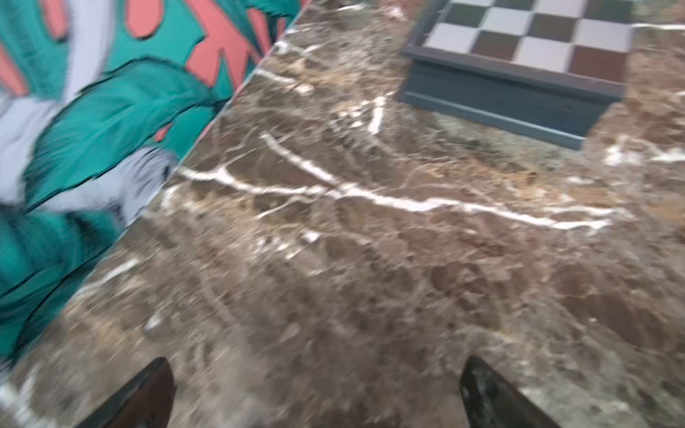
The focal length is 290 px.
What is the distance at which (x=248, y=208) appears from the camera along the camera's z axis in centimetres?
20.0

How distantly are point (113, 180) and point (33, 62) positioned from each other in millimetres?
89

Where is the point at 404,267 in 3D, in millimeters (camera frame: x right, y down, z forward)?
(34, 28, 171)

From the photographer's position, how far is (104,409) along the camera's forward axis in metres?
0.068

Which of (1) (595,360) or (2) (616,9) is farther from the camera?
(2) (616,9)

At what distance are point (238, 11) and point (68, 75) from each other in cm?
17.9

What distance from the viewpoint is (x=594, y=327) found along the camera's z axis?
150 millimetres

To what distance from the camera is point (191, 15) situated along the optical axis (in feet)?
0.818

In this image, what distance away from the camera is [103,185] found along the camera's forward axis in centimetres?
22.0

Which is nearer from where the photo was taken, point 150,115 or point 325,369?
point 325,369

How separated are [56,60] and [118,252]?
0.124 metres

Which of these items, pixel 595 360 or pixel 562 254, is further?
pixel 562 254

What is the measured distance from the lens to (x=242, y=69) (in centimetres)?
32.6

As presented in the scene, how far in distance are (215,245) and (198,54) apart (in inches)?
7.51

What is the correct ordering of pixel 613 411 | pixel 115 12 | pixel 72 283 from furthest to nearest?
1. pixel 72 283
2. pixel 115 12
3. pixel 613 411

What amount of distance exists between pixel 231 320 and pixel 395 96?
0.641 feet

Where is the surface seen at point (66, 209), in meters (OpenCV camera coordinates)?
(-0.206, -0.003, 0.201)

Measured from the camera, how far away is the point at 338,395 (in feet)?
0.469

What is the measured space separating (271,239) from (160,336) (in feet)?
0.267

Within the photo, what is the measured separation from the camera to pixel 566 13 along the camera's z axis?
20.7cm

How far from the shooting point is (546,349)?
147 millimetres

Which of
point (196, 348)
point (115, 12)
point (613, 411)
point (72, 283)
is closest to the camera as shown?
point (613, 411)

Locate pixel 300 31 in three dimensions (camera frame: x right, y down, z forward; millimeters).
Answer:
(-46, -182, 305)
